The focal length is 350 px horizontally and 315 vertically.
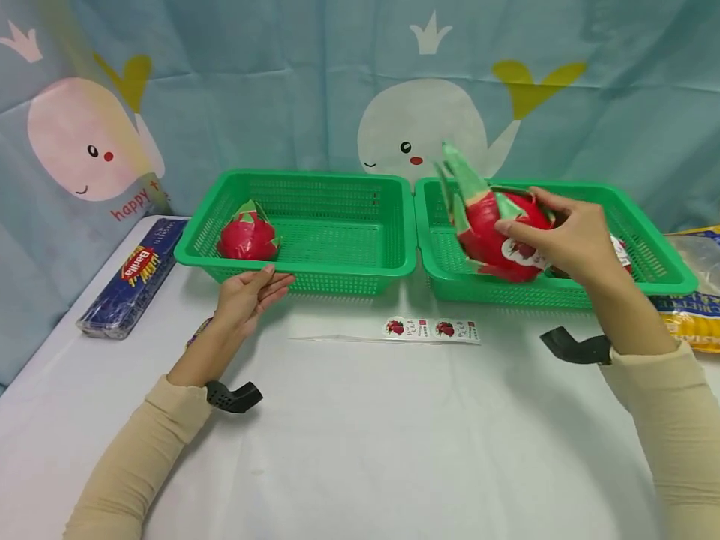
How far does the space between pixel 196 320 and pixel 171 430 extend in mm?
208

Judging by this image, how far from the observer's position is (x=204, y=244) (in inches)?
21.21

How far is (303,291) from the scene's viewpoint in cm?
57.1

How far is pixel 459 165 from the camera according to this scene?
0.426 meters

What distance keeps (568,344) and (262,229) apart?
1.450 feet

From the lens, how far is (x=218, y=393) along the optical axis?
374 mm

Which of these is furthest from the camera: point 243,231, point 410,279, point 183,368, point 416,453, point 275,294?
point 410,279

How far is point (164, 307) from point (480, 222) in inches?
18.90

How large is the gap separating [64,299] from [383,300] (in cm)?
49.8

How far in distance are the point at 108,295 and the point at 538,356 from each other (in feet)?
2.091

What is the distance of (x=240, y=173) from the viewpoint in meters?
0.624

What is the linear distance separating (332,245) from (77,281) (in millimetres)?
435

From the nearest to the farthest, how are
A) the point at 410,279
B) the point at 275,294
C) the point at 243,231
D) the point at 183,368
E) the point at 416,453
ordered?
the point at 183,368 < the point at 416,453 < the point at 275,294 < the point at 243,231 < the point at 410,279

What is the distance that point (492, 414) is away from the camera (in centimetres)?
45.0

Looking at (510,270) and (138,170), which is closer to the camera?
(510,270)

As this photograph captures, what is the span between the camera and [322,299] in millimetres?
562

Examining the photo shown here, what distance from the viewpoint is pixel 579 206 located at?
14.29 inches

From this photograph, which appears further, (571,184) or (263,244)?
(571,184)

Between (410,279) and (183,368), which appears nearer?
(183,368)

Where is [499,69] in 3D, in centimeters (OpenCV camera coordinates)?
(19.2, -30.7, 49.8)

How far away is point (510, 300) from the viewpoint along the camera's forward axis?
575 mm

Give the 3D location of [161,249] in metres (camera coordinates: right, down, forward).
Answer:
(-0.343, -0.040, 0.578)

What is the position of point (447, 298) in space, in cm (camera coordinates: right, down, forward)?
(14.1, 5.1, 57.7)
